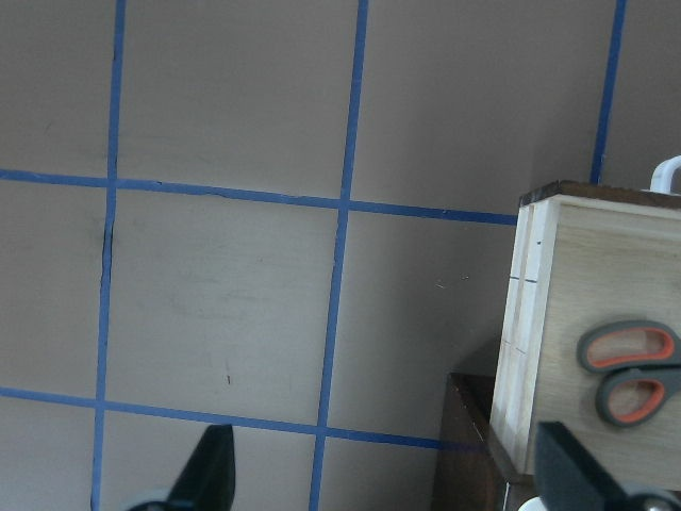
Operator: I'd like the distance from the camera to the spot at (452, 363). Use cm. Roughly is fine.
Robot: ~50 centimeters
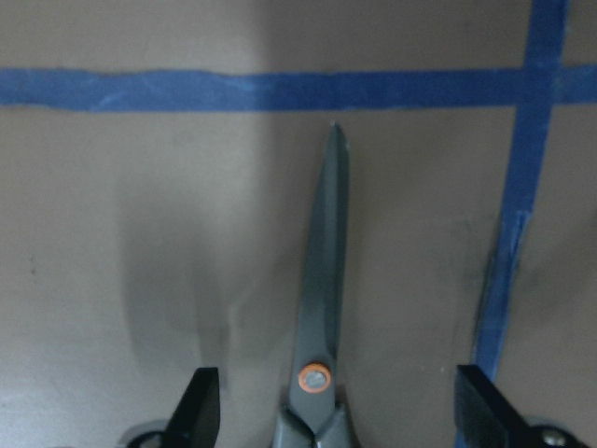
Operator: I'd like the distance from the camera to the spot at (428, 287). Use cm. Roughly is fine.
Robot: ~14 centimeters
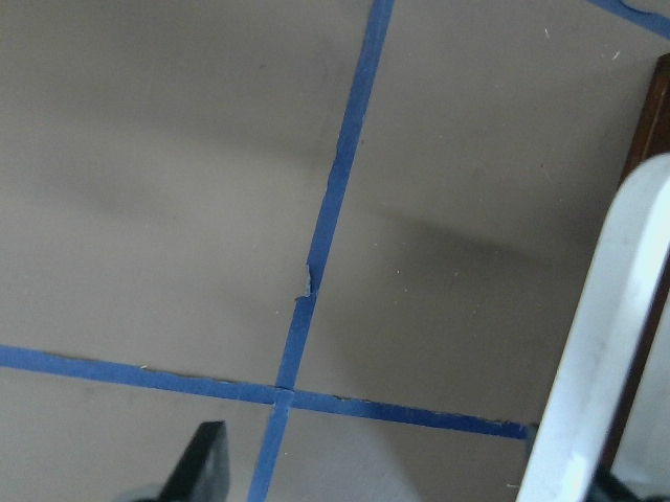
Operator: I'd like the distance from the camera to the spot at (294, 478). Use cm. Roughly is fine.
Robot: ~26 centimeters
